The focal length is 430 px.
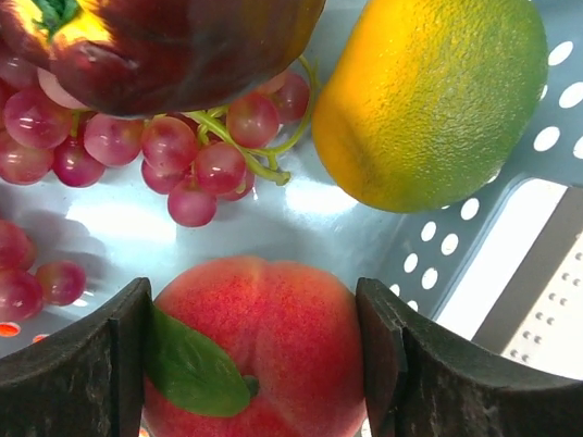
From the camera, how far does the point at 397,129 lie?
0.124 meters

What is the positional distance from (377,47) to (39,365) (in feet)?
0.360

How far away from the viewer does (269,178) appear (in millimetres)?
174

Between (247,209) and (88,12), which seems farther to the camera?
(247,209)

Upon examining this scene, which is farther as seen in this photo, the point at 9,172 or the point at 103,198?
the point at 103,198

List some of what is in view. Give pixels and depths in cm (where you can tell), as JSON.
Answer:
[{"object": "dark red fruit", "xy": [168, 30]}, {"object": "peach", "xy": [265, 384], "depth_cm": 11.2}, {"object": "yellow-green fruit", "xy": [434, 85], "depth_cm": 11.7}]

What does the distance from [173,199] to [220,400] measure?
7.7 centimetres

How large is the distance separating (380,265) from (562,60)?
10.4 centimetres

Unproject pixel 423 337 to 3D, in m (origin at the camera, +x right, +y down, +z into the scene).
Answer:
(0.028, 0.025, 0.091)

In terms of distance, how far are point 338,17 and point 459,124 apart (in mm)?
77

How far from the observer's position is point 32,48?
3.15 inches

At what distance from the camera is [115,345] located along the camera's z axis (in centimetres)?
9.6

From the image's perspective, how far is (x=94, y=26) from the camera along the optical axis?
7.5 centimetres

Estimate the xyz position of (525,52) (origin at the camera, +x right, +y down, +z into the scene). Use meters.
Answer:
(0.064, -0.045, 0.119)

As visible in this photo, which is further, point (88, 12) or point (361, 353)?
point (361, 353)

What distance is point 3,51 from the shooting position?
119 millimetres

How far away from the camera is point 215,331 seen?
0.113 m

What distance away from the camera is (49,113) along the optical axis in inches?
5.02
